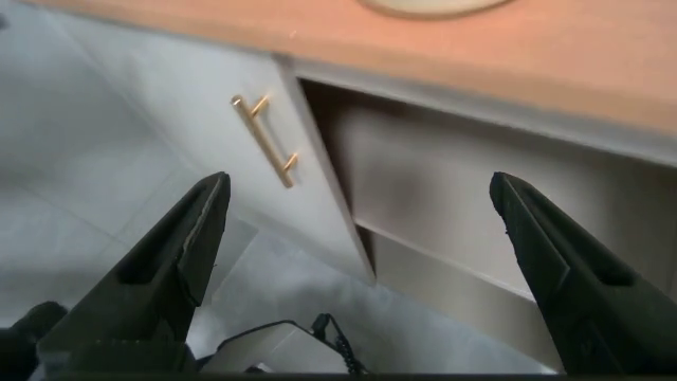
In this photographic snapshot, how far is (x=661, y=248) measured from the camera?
0.448 m

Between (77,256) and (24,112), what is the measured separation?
11.11 inches

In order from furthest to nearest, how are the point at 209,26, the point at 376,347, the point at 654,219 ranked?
the point at 376,347
the point at 654,219
the point at 209,26

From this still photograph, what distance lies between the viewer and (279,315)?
92.5cm

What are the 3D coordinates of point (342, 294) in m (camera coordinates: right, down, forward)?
(0.017, 0.278, 0.914)

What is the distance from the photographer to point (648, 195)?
1.598 feet

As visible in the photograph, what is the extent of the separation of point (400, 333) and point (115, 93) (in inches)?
30.80

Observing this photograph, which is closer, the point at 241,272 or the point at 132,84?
the point at 132,84

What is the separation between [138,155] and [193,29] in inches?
18.14

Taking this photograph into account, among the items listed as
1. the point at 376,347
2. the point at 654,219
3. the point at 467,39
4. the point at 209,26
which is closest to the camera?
the point at 467,39

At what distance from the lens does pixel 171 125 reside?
0.631m

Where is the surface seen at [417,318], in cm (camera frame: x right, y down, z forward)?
(20.0, 31.5, 84.4)

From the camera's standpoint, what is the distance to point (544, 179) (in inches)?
20.94

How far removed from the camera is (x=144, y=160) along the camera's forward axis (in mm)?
681

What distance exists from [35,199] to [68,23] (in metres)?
0.285

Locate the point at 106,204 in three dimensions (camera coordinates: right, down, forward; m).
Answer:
(-0.439, 0.029, 0.657)

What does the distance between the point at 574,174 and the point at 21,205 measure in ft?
2.876

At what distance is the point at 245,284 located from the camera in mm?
997

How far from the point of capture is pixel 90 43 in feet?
1.684

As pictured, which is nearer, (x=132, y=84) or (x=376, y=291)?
(x=132, y=84)

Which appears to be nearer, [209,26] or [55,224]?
[209,26]

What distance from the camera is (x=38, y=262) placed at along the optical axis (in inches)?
23.76

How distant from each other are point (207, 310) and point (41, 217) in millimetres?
524
